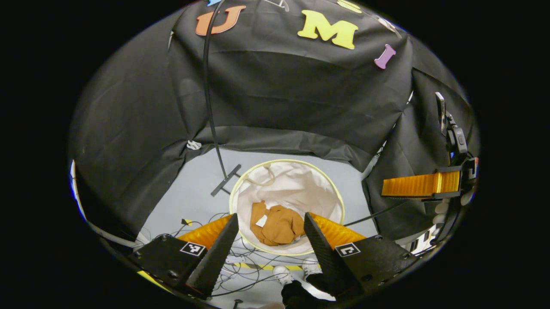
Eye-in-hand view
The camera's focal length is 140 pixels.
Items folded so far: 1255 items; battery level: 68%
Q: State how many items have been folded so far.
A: So far, 1255 items have been folded.
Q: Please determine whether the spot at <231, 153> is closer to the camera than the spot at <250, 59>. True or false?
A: False.
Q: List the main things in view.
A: Gripper fingers, round hamper, brown cloth, black curtains, colorful letters, cables.
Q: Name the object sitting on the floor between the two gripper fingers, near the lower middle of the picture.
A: It is a round, pale hamper-like container with an open top.
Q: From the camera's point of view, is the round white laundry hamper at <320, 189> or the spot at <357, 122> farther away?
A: spot at <357, 122>
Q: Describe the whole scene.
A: A gripper with orange and black fingers points down toward a round, pale container holding crumpled brown cloth. Black fabric hangs around the space, with colorful letters near the top. Several thin cables lie on the grey floor near the bottom.
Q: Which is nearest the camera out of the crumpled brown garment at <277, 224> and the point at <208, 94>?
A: point at <208, 94>
